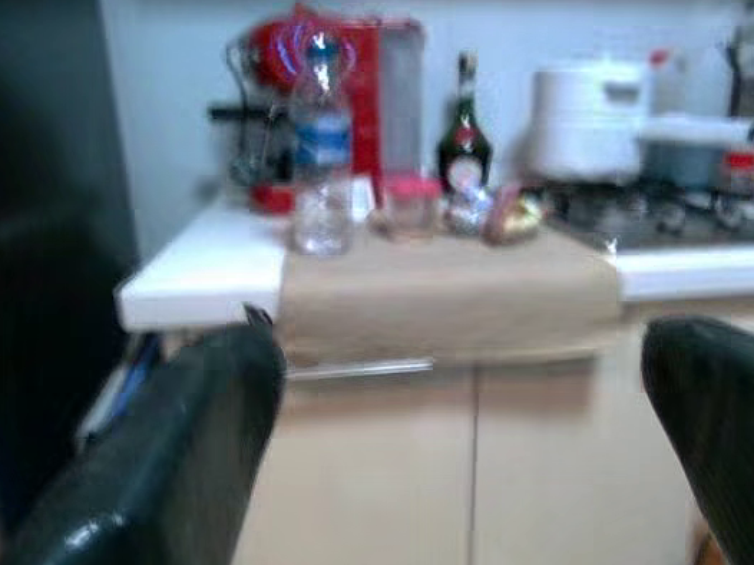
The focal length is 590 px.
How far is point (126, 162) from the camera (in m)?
1.000
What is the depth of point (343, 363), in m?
0.552
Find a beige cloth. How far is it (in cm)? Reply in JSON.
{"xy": [446, 298], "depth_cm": 55.0}
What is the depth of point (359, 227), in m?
0.757
